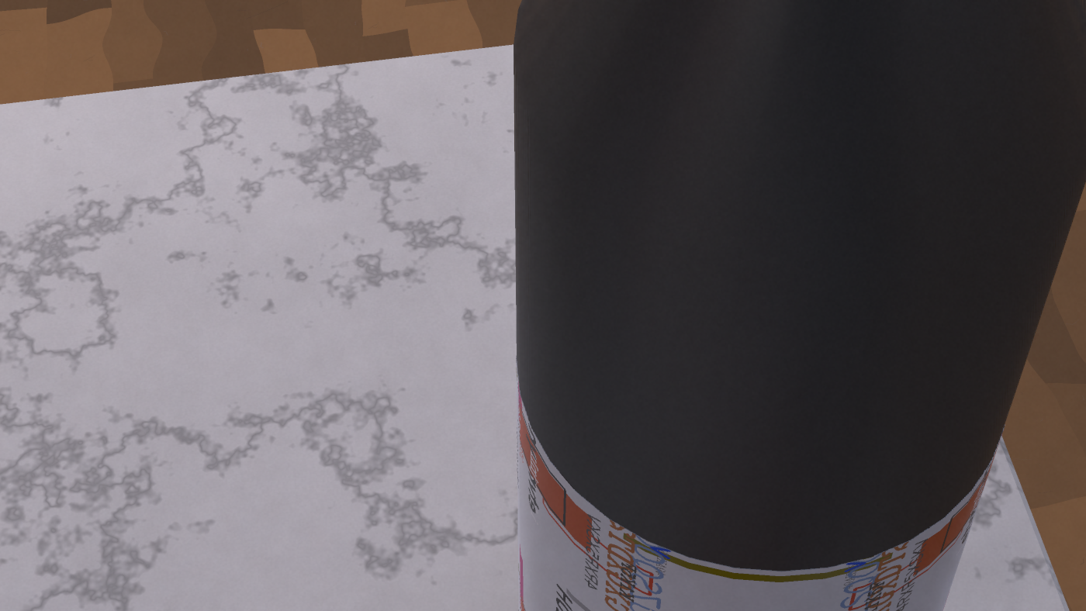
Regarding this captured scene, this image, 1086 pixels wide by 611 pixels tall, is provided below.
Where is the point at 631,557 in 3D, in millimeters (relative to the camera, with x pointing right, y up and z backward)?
(15, -43, -331)

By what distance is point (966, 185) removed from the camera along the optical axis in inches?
10.17

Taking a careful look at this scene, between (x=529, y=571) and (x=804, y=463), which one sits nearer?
(x=804, y=463)

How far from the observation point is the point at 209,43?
5.068ft

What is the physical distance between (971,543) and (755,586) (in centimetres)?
19.6

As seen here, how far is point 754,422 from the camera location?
0.288 meters

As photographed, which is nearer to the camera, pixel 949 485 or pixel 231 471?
pixel 949 485

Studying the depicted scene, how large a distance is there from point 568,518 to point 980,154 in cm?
11.3

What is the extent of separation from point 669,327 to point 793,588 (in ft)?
0.227

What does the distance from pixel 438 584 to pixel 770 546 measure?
195 millimetres

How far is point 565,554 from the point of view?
349mm

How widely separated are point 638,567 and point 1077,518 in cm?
100.2

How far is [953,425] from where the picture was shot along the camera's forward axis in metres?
0.300

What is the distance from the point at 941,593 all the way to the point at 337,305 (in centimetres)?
23.9

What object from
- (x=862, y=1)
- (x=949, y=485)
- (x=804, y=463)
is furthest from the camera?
(x=949, y=485)

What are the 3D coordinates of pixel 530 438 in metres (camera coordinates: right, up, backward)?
(-0.002, -0.023, -0.341)

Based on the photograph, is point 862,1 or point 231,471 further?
point 231,471

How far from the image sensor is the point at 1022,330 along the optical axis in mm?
295

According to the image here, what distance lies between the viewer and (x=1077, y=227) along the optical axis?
1.428 meters

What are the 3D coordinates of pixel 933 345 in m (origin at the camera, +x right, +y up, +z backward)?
(0.056, -0.006, -0.277)

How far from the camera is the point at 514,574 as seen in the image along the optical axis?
1.634 ft

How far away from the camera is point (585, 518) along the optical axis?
1.093ft

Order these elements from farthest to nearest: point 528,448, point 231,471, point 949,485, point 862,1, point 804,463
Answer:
point 231,471 → point 528,448 → point 949,485 → point 804,463 → point 862,1
